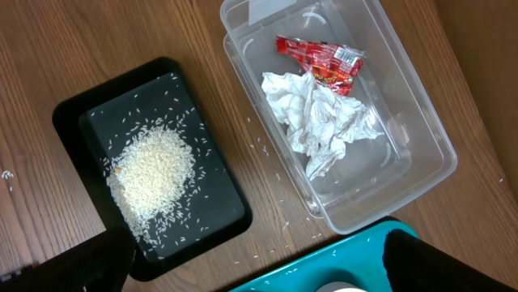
Which side of the image would the teal tray seen at column 348, row 262 move toward on its way to the black tray seen at column 89, row 116, the left or the right? Left.
To head to the teal tray seen at column 348, row 262, should the black tray seen at column 89, row 116 move down or up in the image? Down.
